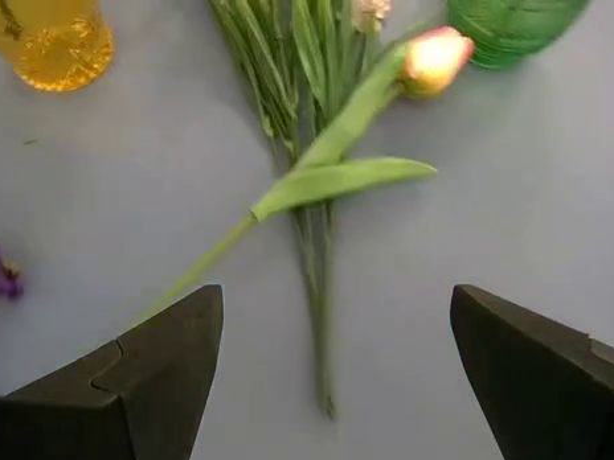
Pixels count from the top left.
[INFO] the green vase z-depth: 22.6 cm
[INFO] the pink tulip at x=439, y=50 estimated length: 4.5 cm
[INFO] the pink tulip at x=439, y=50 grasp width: 3.1 cm
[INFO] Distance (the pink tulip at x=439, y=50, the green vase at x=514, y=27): 3.9 cm
